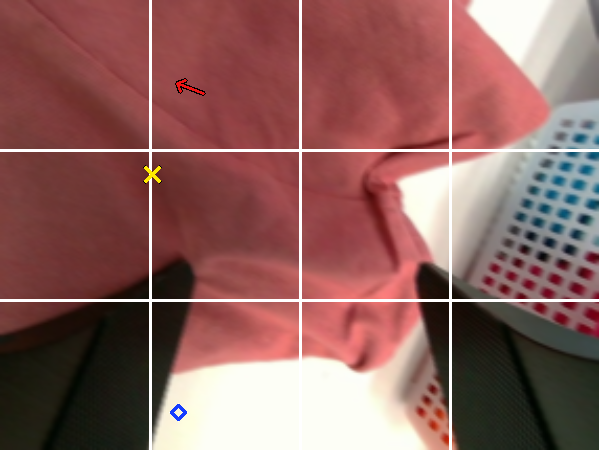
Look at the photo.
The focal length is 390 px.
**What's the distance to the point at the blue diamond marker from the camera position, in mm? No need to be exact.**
182 millimeters

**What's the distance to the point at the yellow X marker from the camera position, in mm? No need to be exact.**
121 millimeters

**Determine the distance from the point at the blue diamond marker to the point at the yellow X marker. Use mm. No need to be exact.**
121 millimeters

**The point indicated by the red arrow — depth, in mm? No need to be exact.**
118 millimeters

